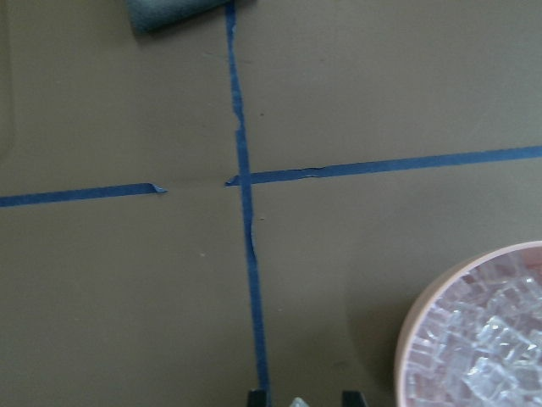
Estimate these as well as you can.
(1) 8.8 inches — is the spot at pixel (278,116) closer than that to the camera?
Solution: Nope
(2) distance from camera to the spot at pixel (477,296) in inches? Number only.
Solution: 11.5
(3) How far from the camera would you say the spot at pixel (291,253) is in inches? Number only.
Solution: 13.9
